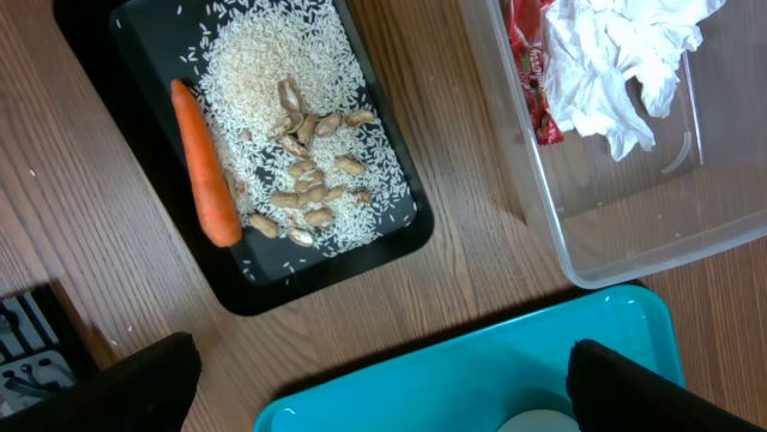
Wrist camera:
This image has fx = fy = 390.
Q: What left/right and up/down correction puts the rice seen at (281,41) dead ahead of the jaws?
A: Left 8.0 cm, then up 6.3 cm
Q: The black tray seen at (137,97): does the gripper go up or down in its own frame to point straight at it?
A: Up
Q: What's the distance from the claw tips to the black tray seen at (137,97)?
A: 31.1 cm
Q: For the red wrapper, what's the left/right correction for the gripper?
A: Right 10.1 cm
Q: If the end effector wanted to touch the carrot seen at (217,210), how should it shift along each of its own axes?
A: Left 13.3 cm, then down 5.9 cm, then forward 20.9 cm
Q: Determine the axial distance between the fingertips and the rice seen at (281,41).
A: 25.5 cm
